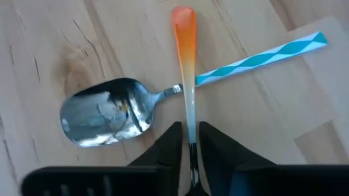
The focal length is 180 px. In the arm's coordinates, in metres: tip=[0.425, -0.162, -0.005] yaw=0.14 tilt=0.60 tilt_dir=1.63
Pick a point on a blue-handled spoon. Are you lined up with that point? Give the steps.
Blue-handled spoon: pixel (180, 89)
Spot straight below the gripper: (191, 130)
Gap right in the picture: about -0.008 m
Gap up in the picture: about 0.023 m
Picture right, in the arm's axes = (cos(yaw), sin(yaw)) = (cos(0.14), sin(0.14)) = (0.990, 0.140)
Picture up, in the arm's axes = (-sin(yaw), cos(yaw)) = (-0.140, 0.990)
Move = gap right * picture right + gap up * picture up = -0.008 * (0.990, 0.140) + 0.023 * (-0.140, 0.990) = (-0.011, 0.022) m
New position = tip + move = (0.425, -0.162) + (-0.011, 0.022) = (0.414, -0.140) m
Distance to move = sqrt((-0.011)^2 + 0.022^2) = 0.025 m
Lined up (within 0.02 m)? 0.025 >= 0.02, so no
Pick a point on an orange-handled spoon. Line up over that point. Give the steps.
Orange-handled spoon: pixel (183, 65)
Spot straight below the gripper: (191, 130)
Gap right in the picture: about -0.006 m
Gap up in the picture: about 0.037 m
Picture right, in the arm's axes = (cos(yaw), sin(yaw)) = (cos(0.14), sin(0.14)) = (0.990, 0.140)
Picture up, in the arm's axes = (-sin(yaw), cos(yaw)) = (-0.140, 0.990)
Move = gap right * picture right + gap up * picture up = -0.006 * (0.990, 0.140) + 0.037 * (-0.140, 0.990) = (-0.011, 0.036) m
New position = tip + move = (0.425, -0.162) + (-0.011, 0.036) = (0.414, -0.126) m
Distance to move = sqrt((-0.011)^2 + 0.036^2) = 0.038 m
Lined up to begin with (within 0.02 m)? 0.038 >= 0.02, so no
